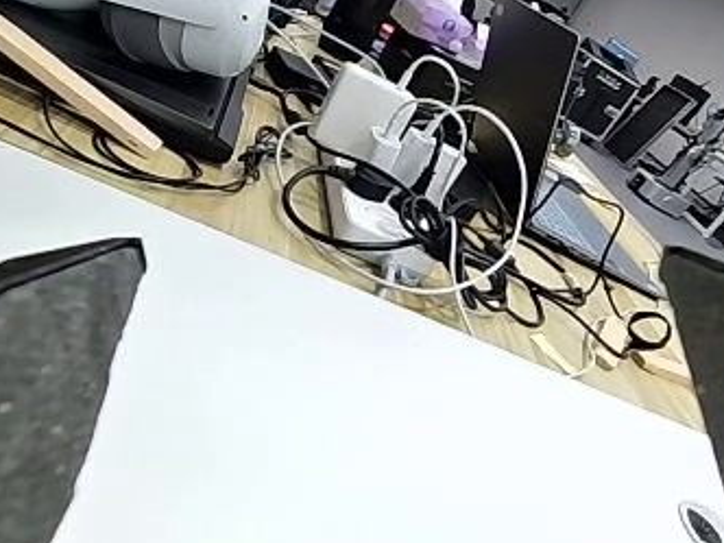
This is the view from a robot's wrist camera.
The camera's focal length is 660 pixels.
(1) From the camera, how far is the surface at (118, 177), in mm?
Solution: 441 millimeters
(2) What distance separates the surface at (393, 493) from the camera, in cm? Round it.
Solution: 32 centimeters
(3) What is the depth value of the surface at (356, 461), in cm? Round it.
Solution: 33 centimeters
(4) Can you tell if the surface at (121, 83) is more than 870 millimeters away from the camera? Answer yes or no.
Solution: no
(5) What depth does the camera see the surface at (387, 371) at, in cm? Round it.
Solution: 40 centimeters
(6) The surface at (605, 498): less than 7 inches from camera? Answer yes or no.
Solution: no
